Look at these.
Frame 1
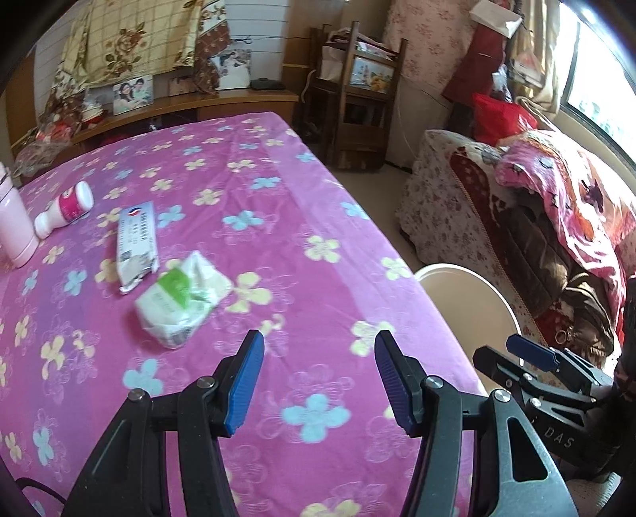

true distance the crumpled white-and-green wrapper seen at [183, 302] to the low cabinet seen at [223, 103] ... 1266 millimeters
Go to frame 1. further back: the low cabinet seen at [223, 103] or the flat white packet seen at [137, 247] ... the low cabinet
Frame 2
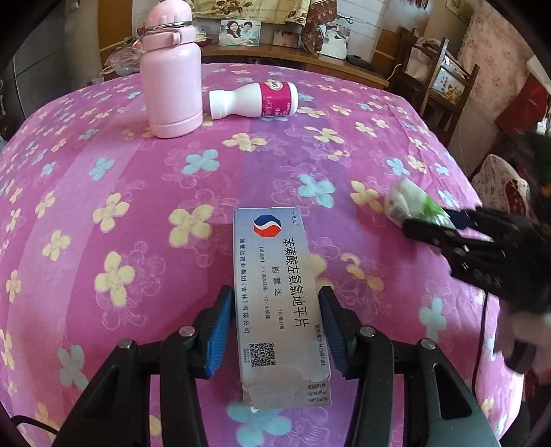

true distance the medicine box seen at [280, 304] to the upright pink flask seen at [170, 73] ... 221 millimeters
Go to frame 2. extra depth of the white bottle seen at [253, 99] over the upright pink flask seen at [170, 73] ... 74 millimeters
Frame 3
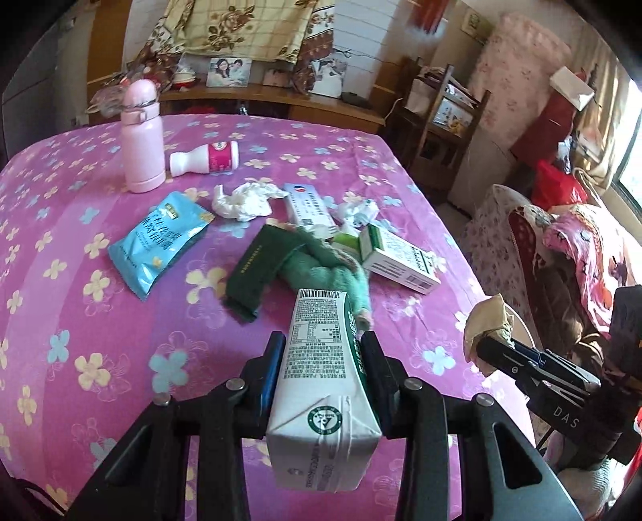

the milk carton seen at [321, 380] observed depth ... 78 millimeters
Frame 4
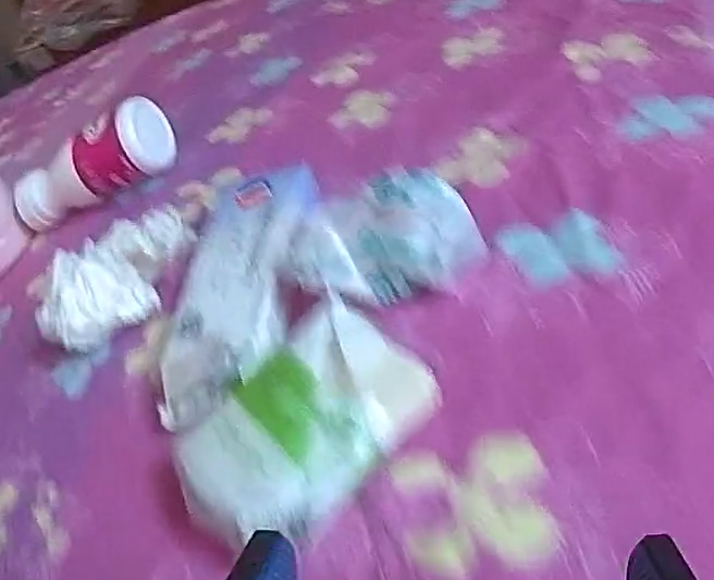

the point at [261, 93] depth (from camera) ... 427 millimeters
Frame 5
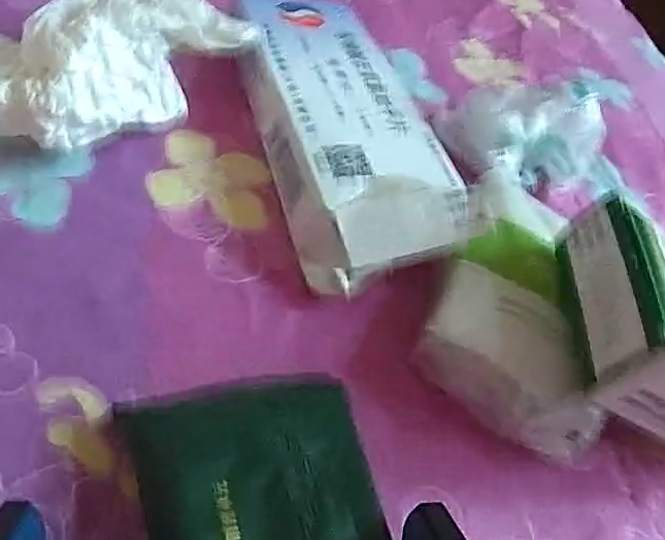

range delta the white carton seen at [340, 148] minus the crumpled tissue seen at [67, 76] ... 26 millimeters
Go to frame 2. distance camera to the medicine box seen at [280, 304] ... 101 millimeters
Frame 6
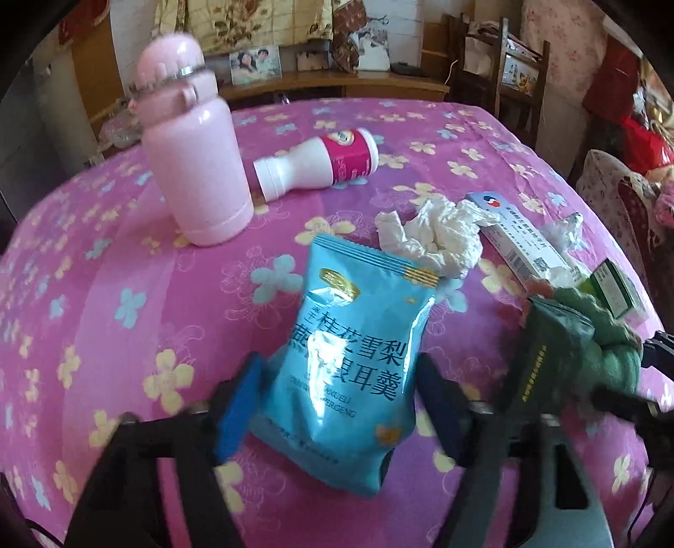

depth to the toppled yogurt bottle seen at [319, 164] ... 199 millimeters
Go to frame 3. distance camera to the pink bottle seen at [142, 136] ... 219 millimeters
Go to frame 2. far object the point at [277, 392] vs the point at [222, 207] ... the point at [222, 207]
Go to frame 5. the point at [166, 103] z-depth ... 177 millimeters
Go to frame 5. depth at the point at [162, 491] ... 108 millimeters
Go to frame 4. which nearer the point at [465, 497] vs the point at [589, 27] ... the point at [465, 497]
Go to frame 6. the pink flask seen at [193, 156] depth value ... 130 millimeters
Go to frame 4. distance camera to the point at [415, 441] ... 193 millimeters
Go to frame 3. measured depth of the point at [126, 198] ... 265 millimeters
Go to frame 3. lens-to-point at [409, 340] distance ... 240 millimeters
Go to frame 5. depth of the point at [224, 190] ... 176 millimeters
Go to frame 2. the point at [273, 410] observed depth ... 85 millimeters
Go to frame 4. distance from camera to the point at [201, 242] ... 283 millimeters
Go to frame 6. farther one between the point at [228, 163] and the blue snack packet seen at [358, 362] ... the point at [228, 163]
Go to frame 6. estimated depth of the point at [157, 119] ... 102 millimeters
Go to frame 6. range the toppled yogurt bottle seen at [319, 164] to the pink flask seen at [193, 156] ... 105 millimeters
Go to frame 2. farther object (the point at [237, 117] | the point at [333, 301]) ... the point at [237, 117]
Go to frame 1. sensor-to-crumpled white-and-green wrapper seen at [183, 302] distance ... 165 millimeters
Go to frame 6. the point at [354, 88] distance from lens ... 925 millimeters
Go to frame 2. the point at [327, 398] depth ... 72 millimeters
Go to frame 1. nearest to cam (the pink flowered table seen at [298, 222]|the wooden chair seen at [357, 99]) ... the pink flowered table
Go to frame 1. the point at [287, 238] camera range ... 254 millimeters
